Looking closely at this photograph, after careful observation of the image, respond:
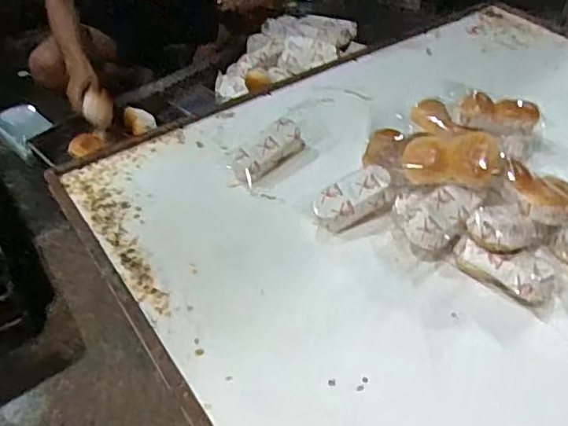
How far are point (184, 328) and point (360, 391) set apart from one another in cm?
25.8

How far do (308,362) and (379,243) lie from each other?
0.232 meters

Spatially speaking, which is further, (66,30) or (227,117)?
(66,30)

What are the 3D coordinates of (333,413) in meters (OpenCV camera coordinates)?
(0.061, 0.250, 0.686)

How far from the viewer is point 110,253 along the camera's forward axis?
2.860 feet

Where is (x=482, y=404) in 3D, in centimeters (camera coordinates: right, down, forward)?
(24.9, 24.0, 69.0)

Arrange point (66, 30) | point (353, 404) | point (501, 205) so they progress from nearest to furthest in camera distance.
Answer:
1. point (353, 404)
2. point (501, 205)
3. point (66, 30)

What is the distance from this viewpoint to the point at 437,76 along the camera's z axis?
125.1cm

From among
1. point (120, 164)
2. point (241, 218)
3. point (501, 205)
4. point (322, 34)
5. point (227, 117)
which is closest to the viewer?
point (501, 205)

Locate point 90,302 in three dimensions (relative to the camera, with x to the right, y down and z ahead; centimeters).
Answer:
(-40.6, 18.7, 115.3)

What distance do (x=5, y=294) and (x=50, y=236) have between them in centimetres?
22.6

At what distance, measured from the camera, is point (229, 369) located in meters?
0.728

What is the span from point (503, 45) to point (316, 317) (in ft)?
3.176

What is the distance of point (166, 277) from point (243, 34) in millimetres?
1000

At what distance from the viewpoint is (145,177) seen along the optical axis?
1.013 m

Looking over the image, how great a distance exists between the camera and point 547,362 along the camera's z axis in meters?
0.727

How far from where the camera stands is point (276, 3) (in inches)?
64.22

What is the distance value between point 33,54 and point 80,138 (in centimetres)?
32.7

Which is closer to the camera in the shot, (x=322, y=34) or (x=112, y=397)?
(x=112, y=397)

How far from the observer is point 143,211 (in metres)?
0.952

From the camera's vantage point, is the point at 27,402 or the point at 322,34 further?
the point at 322,34

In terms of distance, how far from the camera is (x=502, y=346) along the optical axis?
0.747 meters

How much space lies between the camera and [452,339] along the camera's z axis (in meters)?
0.752
